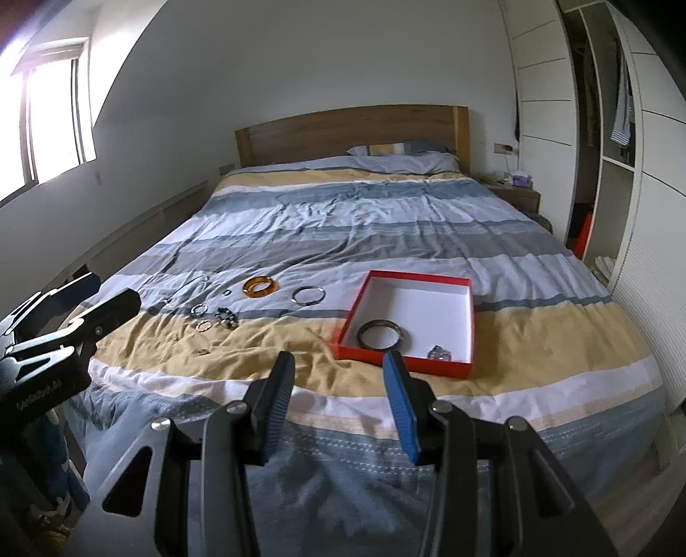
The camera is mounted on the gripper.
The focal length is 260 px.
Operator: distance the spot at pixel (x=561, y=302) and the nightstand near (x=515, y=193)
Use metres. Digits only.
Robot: 1.53
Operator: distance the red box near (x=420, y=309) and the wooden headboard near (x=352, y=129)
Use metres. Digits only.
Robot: 1.74
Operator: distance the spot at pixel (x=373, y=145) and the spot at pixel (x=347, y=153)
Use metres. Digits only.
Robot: 0.21
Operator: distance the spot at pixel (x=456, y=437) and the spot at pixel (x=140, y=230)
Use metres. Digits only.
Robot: 2.05
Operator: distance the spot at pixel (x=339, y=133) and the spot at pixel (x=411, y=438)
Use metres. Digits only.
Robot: 2.06
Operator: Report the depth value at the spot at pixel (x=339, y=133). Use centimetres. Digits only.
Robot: 174
